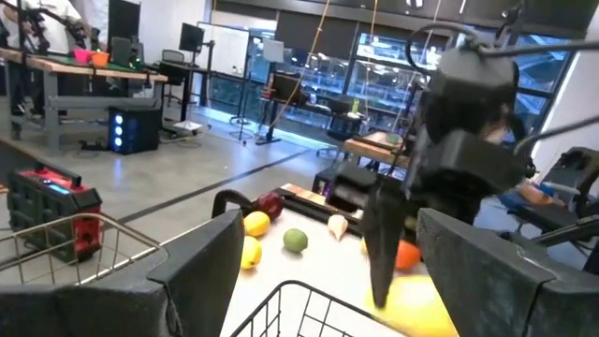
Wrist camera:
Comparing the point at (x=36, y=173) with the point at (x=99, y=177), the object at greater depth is the point at (x=99, y=177).
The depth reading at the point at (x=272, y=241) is 66 centimetres.
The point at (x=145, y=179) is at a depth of 261 centimetres.
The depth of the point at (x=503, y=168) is 22 centimetres.
